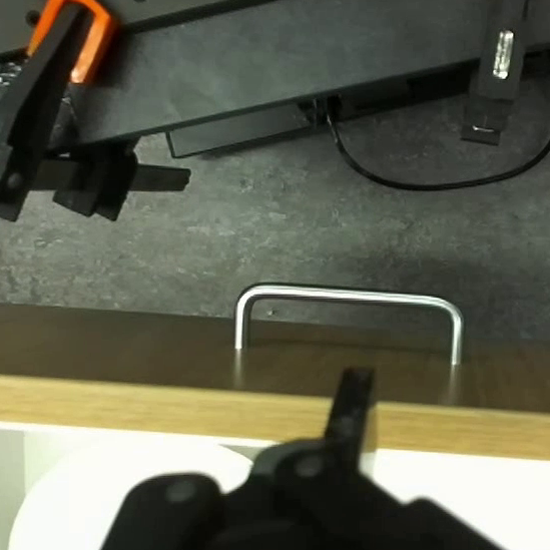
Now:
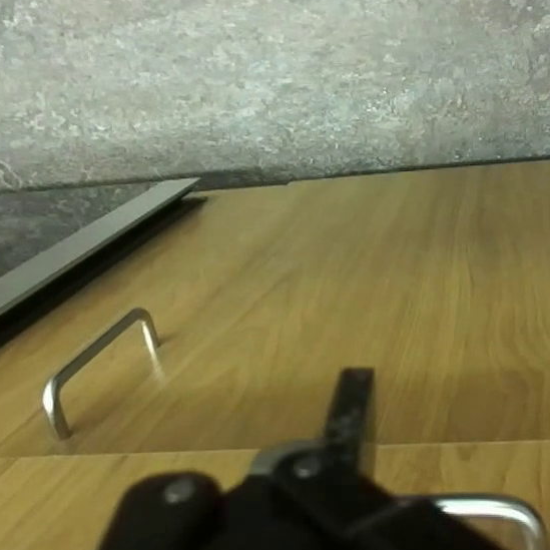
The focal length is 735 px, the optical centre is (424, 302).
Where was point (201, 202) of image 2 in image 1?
hidden
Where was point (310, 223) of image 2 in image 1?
out of view
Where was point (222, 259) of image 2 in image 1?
out of view
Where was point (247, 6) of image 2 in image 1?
hidden
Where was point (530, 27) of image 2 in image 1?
hidden
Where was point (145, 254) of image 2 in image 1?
out of view
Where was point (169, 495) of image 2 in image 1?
on the gripper
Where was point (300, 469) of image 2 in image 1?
on the gripper
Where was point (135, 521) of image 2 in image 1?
on the gripper
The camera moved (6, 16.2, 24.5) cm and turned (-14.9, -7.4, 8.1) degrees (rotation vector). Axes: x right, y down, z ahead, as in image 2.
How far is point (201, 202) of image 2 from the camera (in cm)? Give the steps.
Match in image 1: hidden, so can't triangulate
Depth by eye ≈ 84.3 cm
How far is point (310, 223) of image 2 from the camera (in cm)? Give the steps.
Match in image 1: out of view, so can't triangulate
Depth by eye ≈ 70.3 cm
